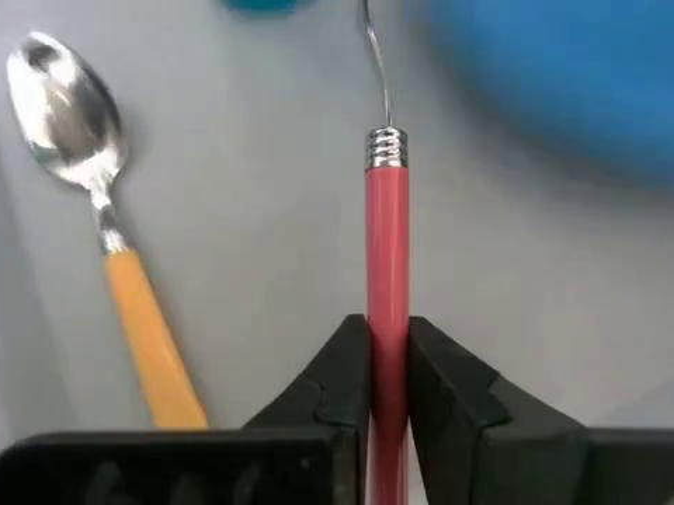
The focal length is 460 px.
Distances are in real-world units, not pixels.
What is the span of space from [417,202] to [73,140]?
0.475 feet

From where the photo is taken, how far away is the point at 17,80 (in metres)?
0.190

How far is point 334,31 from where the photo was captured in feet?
0.661

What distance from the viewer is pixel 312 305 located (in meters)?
0.181

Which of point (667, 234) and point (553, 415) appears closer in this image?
point (553, 415)

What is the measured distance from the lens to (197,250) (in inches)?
7.36

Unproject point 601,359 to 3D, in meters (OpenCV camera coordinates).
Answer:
(0.102, 0.041, 0.172)

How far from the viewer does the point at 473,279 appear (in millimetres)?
180

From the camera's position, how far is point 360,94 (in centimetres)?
19.6

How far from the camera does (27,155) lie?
0.196 meters

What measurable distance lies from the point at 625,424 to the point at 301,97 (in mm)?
184

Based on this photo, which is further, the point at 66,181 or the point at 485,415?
the point at 66,181

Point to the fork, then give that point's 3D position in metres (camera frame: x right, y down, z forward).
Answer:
(385,225), at (0.010, -0.006, 0.094)

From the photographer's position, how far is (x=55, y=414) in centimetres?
17.2

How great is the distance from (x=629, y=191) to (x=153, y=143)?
20.0 cm

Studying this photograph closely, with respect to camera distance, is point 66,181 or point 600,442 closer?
point 600,442

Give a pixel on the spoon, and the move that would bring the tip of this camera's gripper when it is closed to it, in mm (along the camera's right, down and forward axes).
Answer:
(103, 211), offset (-107, -37, 77)

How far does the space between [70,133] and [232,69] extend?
0.238 feet

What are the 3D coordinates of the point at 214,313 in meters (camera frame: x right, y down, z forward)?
(-0.049, 0.024, 0.182)
